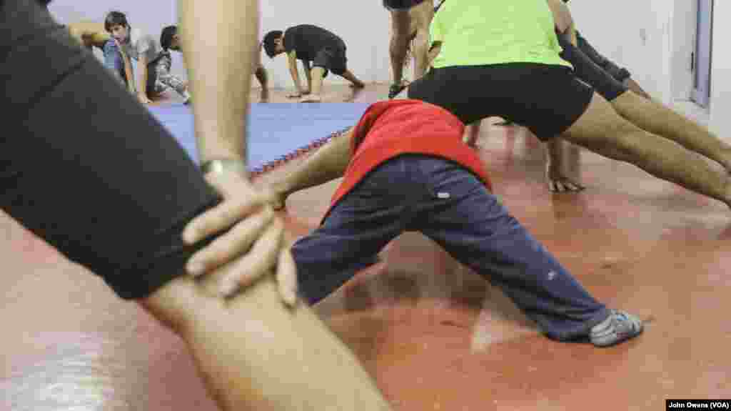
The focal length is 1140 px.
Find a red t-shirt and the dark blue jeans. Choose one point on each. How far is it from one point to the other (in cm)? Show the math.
Red t-shirt: pixel (405, 139), depth ~ 297.8 cm
Dark blue jeans: pixel (452, 229), depth ~ 295.7 cm
Gap in the image plane ~ 26.6 cm
Depth gap = 297.8 - 295.7 = 2.1 cm
Distance = sqrt(gap in the image plane**2 + depth gap**2) = sqrt(26.6**2 + 2.1**2) = 26.7 cm
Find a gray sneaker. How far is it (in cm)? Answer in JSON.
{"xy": [615, 329], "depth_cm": 277.4}
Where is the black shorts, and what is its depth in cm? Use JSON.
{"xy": [508, 93], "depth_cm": 372.5}
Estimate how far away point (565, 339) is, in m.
2.818
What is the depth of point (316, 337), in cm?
184.5
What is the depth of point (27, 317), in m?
3.070
